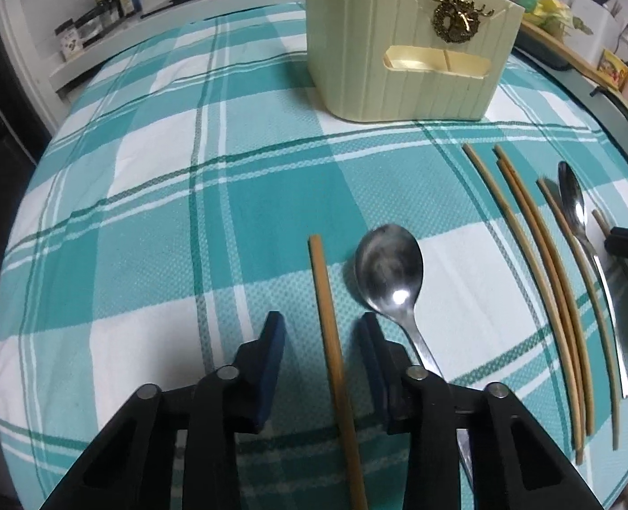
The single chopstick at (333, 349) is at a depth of twelve centimetres.
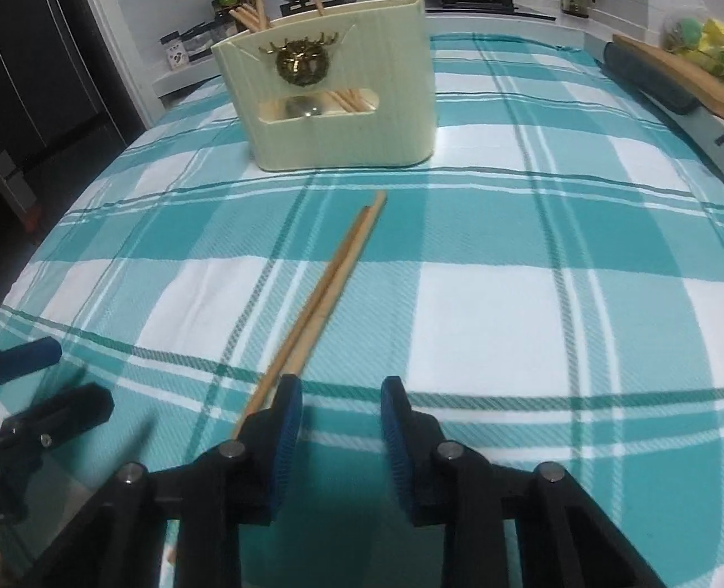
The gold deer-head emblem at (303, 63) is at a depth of nineteen centimetres.
